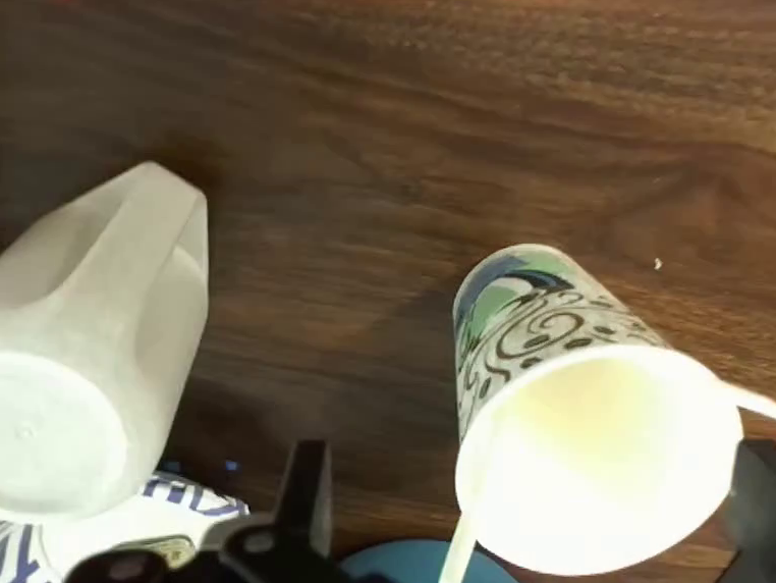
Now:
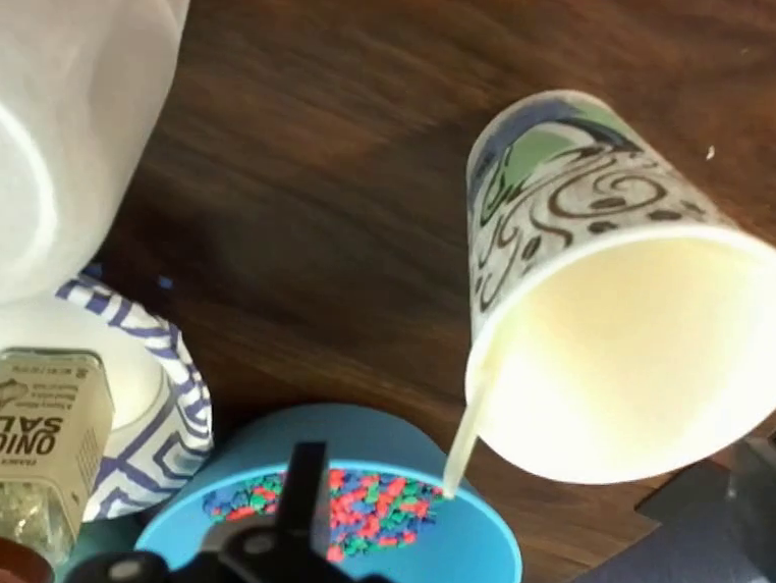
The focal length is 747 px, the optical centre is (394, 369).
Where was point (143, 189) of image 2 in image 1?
[202, 394]
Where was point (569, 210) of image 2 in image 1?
[509, 352]
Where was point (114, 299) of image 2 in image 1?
[188, 489]
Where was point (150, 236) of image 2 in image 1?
[213, 431]
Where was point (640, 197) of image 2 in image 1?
[561, 331]
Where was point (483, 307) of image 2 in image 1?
[462, 439]
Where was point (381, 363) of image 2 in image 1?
[429, 497]
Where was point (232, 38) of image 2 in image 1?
[246, 269]
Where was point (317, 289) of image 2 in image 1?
[357, 445]
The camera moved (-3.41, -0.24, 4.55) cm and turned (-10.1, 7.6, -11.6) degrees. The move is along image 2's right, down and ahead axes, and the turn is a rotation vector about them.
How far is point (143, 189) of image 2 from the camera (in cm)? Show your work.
In image 1: (202, 394)
Lens distortion: small
With the camera's turn undone = (202, 394) rotated by (10.1, -7.6, 11.6) degrees = (101, 208)
Disparity in x = 101 - 143 = -42 px
Pixels from centre = 101 - 394 = -293 px
Depth = (focal length × move right - pixels from centre × move ahead) / disparity = (747 × (-3.41) - (-293) × 4.55) / (-42) = (-2547.27 - (-1333.15)) / (-42) = -1214.12 / (-42) = 28.9 cm
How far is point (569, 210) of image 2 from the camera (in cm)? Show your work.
In image 1: (509, 352)
Lens distortion: small
With the camera's turn undone = (509, 352) rotated by (10.1, -7.6, 11.6) degrees = (425, 234)
Disparity in x = 425 - 569 = -144 px
Pixels from centre = 425 - 394 = 31 px
Depth = (focal length × move right - pixels from centre × move ahead) / disparity = (747 × (-3.41) - 31 × 4.55) / (-144) = (-2547.27 - 141.05) / (-144) = -2688.32 / (-144) = 18.7 cm
